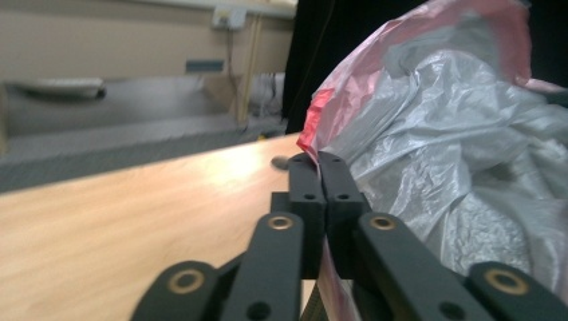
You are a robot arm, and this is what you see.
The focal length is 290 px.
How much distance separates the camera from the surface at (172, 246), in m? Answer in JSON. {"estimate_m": 0.367}
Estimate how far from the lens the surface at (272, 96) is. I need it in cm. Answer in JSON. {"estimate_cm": 218.4}
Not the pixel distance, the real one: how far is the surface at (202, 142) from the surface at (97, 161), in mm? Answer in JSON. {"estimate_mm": 513}
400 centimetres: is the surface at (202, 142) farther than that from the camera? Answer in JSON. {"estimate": false}
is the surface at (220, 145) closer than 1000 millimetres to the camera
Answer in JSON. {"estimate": false}
